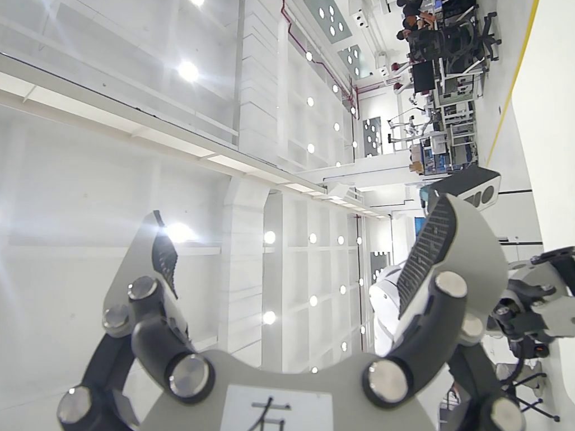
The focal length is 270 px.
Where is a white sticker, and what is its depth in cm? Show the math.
Location: (264, 421)
Edges: (222, 417), (333, 428)
Size in the image = sqrt((333 - 222)^2 + (428 - 417)^2) = 112 px
Physical size ≈ 2.2 cm
Distance from the camera = focal length * physical size / size in the image = 270 * 2.2 / 112 = 5.3 cm
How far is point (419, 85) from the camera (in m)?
4.310
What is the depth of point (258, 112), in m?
4.474
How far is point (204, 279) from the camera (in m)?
3.811
